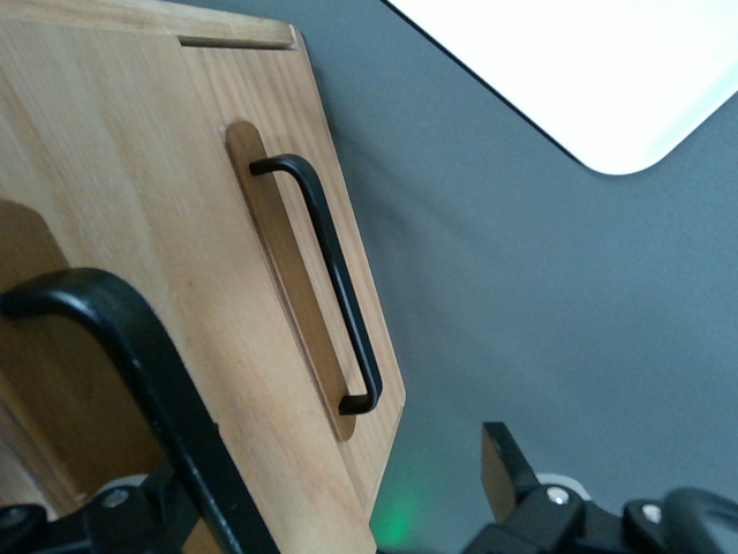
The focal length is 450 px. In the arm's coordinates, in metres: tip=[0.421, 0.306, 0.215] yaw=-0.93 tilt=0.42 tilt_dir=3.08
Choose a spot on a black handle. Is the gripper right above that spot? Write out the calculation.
Black handle: at (93, 297)
Spot straight below the gripper: (443, 221)
Gap right in the image ≈ -0.047 m
Gap up in the image ≈ 0.066 m (measured in the arm's xy plane; from this camera angle, the point appears below the landing spot)
Image right, in the arm's axes = (cos(yaw), sin(yaw)) = (cos(-0.93), sin(-0.93)) = (0.598, -0.802)
Image up, in the arm's axes = (-sin(yaw), cos(yaw)) = (0.802, 0.598)
Move = gap right × image right + gap up × image up = -0.047 × (0.598, -0.802) + 0.066 × (0.802, 0.598) = (0.025, 0.077) m
New position = tip + move = (0.421, 0.306) + (0.025, 0.077) = (0.446, 0.383) m
Length of the move = √(0.025² + 0.077²) = 0.081 m
Lined up (within 0.02 m)? 0.081 ≥ 0.02, so no
